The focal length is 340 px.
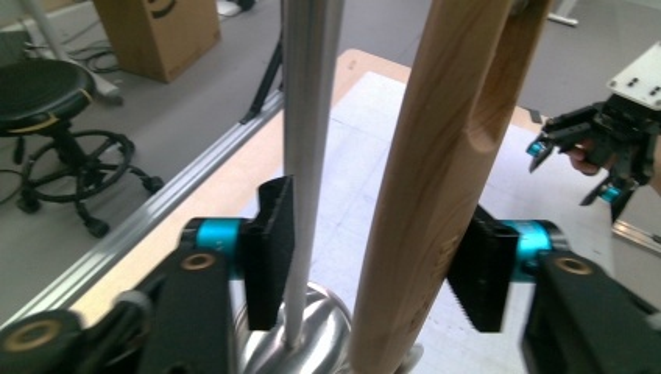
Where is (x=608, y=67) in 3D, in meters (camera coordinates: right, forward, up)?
(1.788, 2.159, 0.768)

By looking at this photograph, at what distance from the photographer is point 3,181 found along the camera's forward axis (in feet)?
4.073

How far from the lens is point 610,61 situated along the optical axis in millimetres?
2213

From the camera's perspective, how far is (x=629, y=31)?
2554mm

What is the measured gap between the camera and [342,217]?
0.494 m

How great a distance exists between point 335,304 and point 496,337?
19.8cm

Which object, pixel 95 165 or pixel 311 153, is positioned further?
pixel 95 165

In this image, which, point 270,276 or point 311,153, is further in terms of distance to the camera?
point 311,153

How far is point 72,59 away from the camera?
1.729 m

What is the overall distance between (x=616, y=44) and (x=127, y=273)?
10.605ft

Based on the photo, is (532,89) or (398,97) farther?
(532,89)

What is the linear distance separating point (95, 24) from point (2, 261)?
5.137ft

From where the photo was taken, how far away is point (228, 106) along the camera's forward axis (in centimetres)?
162.1

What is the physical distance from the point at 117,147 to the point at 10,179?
1.268ft

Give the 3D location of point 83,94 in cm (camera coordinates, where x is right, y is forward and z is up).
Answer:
(-69.3, 94.0, 26.0)

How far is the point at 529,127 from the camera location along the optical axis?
2.267 ft

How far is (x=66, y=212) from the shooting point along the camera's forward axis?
1.182m
